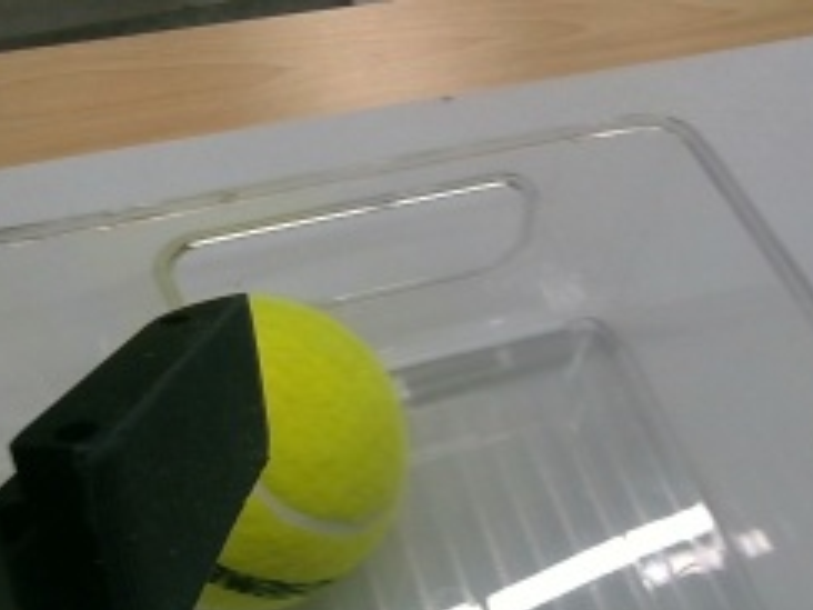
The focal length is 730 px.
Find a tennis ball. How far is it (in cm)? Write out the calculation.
Pixel: (314, 525)
Edge pixels: (291, 604), (338, 325)
Apparent size = sqrt((338 - 291)^2 + (604 - 325)^2) = 283 px
Real size ≈ 5.7 cm
Distance from the camera = focal length * real size / apparent size = 730 * 5.7 / 283 = 14.7 cm
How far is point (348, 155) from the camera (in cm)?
25.9
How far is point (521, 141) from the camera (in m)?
0.268
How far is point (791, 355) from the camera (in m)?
0.226
